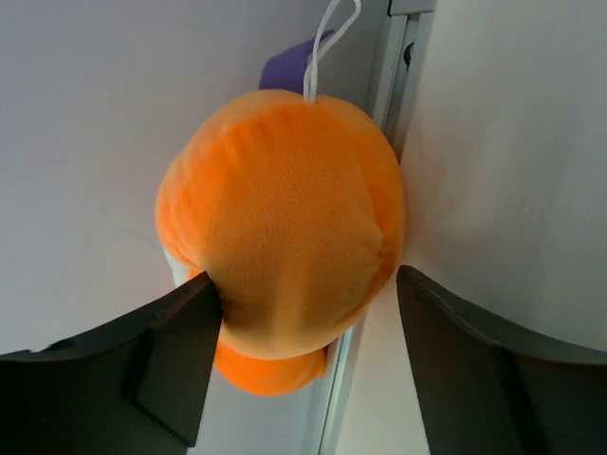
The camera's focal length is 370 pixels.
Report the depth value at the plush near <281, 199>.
Approximately 12.5 cm.
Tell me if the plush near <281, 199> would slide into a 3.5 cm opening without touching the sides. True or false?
False.
